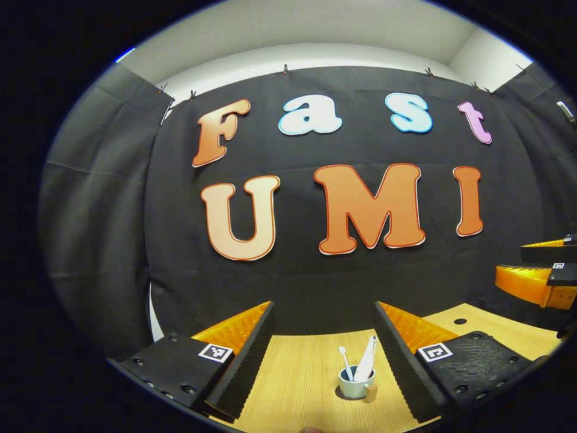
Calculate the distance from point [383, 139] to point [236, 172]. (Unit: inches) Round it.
17 in
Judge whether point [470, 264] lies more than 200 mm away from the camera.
yes
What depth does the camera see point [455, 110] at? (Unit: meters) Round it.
0.39 m
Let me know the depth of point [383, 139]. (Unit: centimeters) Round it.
46 cm
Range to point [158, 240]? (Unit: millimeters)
547 mm
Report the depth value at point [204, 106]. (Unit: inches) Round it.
23 in
